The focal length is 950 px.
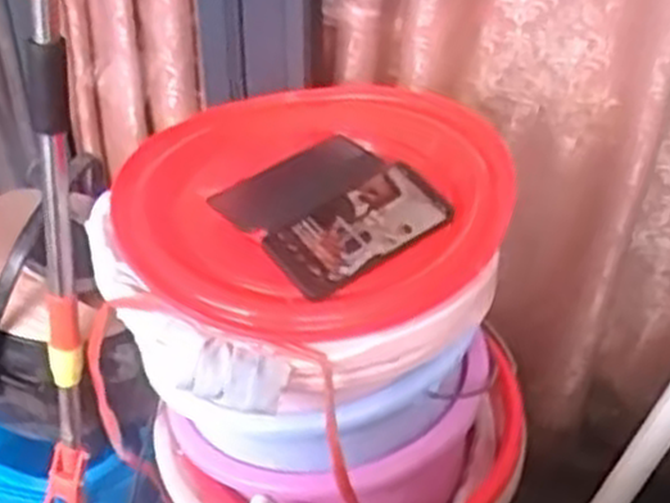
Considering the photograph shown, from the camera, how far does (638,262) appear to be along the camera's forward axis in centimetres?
127.3

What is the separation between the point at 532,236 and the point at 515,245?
0.030 metres

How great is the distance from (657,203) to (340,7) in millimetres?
465

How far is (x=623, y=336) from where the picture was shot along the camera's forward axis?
53.15 inches

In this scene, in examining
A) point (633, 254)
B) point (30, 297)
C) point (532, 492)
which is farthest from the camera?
point (532, 492)

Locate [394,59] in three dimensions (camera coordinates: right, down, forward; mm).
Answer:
(71, -228, 1139)

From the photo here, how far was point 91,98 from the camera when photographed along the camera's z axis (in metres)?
1.189

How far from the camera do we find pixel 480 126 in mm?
921

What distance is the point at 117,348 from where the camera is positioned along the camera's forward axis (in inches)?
39.45

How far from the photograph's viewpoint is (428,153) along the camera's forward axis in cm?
90.9

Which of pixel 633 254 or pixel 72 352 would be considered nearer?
pixel 72 352

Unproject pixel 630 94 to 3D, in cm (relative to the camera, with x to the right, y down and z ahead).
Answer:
(33.8, -18.0, 111.2)

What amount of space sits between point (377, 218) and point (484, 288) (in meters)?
0.106

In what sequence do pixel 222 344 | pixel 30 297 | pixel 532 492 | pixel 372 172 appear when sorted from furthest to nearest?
pixel 532 492 → pixel 30 297 → pixel 372 172 → pixel 222 344

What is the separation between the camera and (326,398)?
2.499 feet

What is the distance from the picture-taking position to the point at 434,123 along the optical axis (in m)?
0.941

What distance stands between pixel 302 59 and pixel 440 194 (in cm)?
22.6

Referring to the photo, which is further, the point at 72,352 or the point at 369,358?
the point at 72,352

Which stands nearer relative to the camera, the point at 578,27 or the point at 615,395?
the point at 578,27

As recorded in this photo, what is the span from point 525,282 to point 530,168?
0.509 feet

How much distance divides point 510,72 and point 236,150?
1.152ft

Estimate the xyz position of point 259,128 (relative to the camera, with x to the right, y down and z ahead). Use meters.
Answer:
(-0.079, -0.129, 1.001)

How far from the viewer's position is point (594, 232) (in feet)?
3.858
